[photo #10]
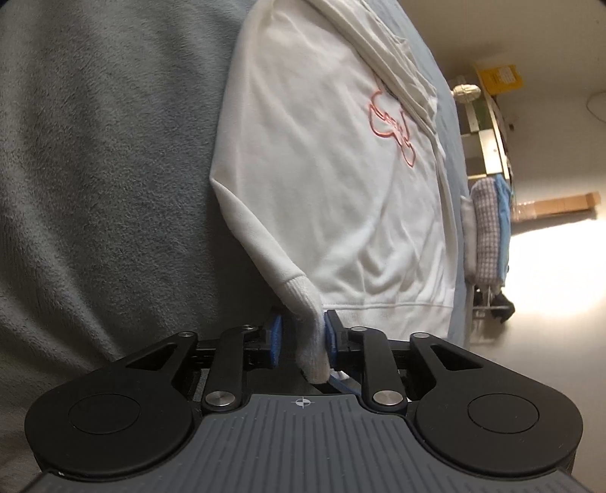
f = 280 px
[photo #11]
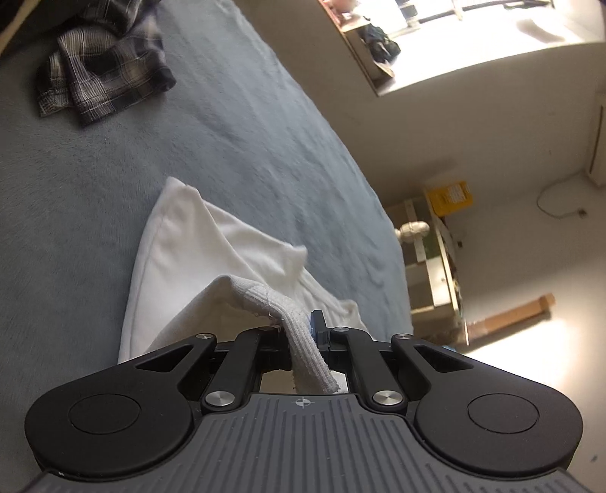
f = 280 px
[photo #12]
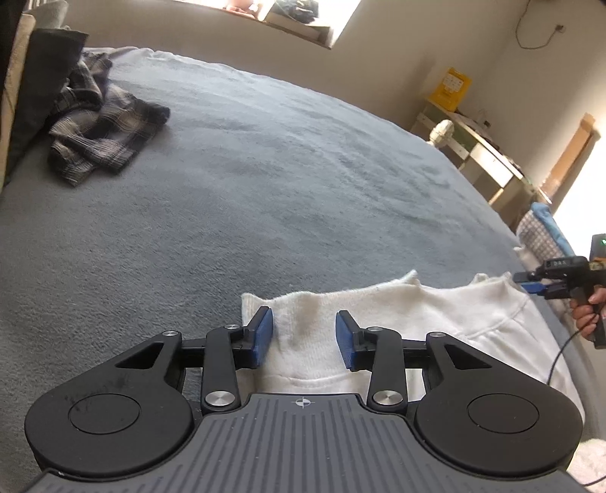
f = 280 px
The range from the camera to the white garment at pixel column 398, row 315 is 0.197 meters.
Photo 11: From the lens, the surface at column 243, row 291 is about 0.117 meters away.
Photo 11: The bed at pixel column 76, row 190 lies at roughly 0.147 meters from the camera.
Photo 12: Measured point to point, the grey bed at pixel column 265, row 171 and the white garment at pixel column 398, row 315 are 0.192 meters apart.
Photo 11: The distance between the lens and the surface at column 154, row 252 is 0.187 meters.
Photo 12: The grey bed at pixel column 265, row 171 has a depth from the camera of 0.288 meters.
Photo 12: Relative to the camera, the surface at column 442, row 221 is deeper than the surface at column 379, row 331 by 0.327 meters.
